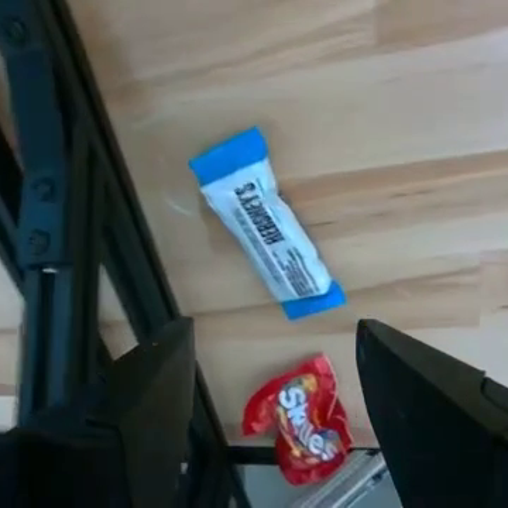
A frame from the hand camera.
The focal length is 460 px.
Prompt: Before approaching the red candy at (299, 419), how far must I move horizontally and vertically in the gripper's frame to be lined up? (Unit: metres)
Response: Right 0.026 metres and down 0.118 metres

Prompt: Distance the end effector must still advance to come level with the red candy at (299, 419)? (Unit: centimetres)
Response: 11.5 centimetres

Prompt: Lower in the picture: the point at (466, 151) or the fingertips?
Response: The fingertips

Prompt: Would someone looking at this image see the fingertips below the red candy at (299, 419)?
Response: No

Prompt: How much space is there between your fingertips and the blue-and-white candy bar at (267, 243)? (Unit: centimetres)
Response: 9.7 centimetres

